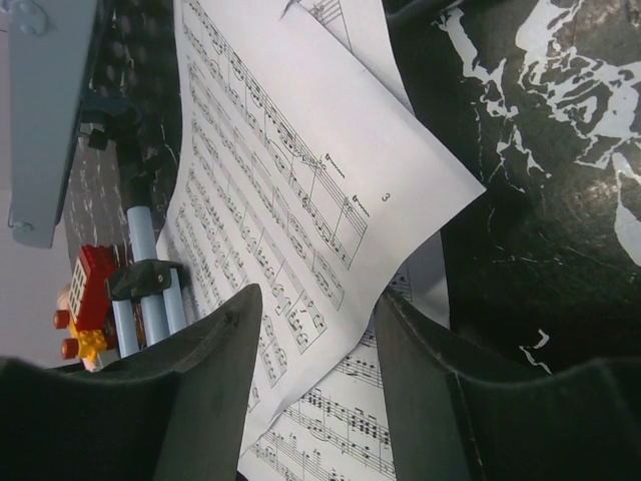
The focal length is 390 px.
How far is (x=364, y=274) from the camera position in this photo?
167mm

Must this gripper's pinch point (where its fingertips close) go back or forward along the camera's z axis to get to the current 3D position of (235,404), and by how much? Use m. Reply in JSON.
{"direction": "back", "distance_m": 0.042}

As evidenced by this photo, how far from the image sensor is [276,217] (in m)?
0.216

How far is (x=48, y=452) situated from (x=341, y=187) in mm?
142

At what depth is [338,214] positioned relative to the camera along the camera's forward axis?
0.174 m

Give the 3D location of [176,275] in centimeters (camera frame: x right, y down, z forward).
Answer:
(-11.8, 2.5, 31.9)

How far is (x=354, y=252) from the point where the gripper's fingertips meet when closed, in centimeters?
3.0

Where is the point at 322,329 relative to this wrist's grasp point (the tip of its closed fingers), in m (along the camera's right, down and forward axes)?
(0.002, 0.022, 0.047)

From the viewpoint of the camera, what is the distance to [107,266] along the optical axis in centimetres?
51.1

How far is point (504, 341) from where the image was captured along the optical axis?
0.430 feet

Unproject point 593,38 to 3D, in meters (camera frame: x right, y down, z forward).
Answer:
(0.075, -0.057, 0.107)

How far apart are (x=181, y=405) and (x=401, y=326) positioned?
2.31 inches

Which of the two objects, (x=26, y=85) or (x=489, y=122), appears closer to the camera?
(x=489, y=122)

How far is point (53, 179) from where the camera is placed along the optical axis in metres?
0.343

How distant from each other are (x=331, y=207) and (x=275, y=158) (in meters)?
0.050

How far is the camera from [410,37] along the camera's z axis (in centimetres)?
15.1

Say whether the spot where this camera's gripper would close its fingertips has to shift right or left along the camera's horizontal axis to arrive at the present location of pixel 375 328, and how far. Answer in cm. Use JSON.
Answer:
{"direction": "right", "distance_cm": 2.5}

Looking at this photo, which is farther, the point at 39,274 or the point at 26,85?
the point at 39,274

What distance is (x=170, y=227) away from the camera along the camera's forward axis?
0.353 m

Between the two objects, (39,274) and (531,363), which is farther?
(39,274)

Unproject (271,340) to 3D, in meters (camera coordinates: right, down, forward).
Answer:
(-0.029, 0.057, 0.235)

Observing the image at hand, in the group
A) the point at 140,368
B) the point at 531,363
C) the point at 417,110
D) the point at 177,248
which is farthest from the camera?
the point at 177,248

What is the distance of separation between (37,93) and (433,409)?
0.305 metres

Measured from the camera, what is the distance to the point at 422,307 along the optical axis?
152 mm

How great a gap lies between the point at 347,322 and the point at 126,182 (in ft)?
0.849

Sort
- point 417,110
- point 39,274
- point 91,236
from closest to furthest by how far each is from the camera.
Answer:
1. point 417,110
2. point 91,236
3. point 39,274

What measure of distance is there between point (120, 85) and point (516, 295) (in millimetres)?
487
